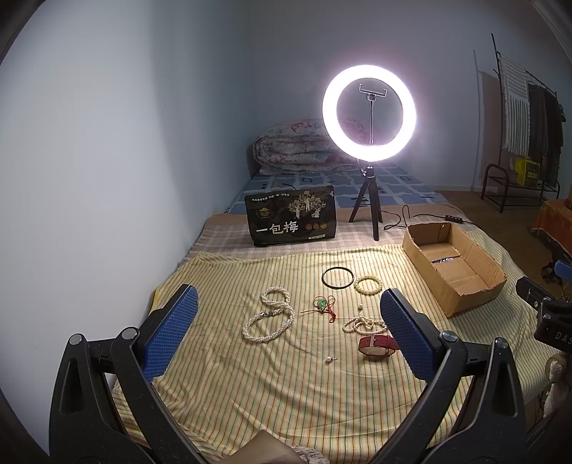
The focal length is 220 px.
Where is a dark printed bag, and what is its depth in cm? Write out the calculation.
Position in the image: (285, 216)
Edge pixels: (247, 221), (335, 210)
Size in pixels = √((335 − 247)² + (221 − 210)²) = 89 px
Actual size ≈ 23.8 cm
Distance from the camera = focal length × actual size / size in pixels = 220 × 23.8 / 89 = 58.8 cm
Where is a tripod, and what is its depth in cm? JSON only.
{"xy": [370, 184], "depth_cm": 58.0}
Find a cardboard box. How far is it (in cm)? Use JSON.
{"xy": [467, 279], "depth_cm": 36.7}
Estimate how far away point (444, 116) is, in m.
1.47
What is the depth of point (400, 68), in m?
1.33
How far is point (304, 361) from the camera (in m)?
0.30
